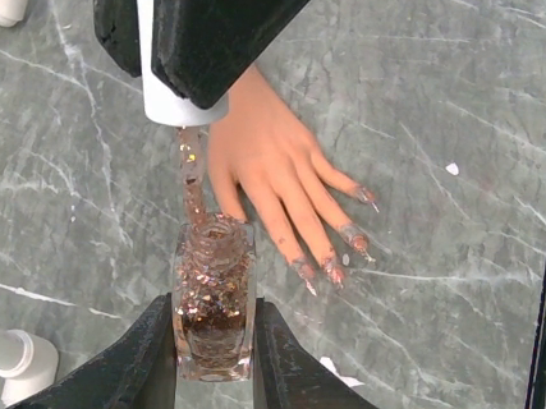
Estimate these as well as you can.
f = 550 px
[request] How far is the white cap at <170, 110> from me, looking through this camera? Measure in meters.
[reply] 0.099 m
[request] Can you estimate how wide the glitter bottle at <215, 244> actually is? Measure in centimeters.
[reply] 2.0 cm
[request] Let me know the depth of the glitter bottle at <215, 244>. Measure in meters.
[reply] 0.137 m
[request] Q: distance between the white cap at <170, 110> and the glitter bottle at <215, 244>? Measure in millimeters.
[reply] 45 mm
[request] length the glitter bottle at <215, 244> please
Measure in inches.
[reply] 1.7 in
